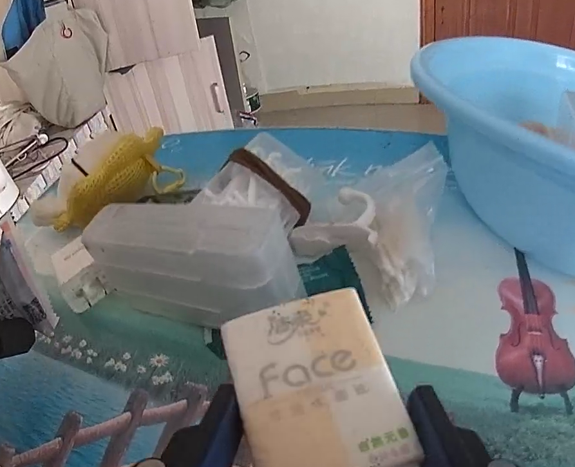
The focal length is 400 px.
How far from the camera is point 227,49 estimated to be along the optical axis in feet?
4.239

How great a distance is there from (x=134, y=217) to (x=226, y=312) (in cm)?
6.5

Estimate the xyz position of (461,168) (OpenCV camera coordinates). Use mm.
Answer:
(106, -43, 226)

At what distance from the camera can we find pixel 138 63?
93.9 cm

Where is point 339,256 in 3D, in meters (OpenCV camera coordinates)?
(0.028, 0.012, 0.214)

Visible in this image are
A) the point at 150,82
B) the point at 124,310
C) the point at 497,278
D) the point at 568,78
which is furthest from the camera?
the point at 150,82

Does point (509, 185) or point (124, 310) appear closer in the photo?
point (509, 185)

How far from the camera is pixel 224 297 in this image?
166mm

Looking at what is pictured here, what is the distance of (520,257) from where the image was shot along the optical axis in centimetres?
20.8

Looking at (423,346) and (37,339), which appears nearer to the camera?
(423,346)

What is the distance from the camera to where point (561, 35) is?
1.249 meters

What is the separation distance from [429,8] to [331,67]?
49.0 centimetres

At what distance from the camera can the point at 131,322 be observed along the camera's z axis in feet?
0.711

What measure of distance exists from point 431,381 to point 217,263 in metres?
0.106

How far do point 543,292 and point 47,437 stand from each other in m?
0.285

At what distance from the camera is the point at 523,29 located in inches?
50.67

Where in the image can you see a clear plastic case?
(196, 255)

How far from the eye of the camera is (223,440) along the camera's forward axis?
0.088m

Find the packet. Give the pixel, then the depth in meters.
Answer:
(9, 286), 0.159 meters
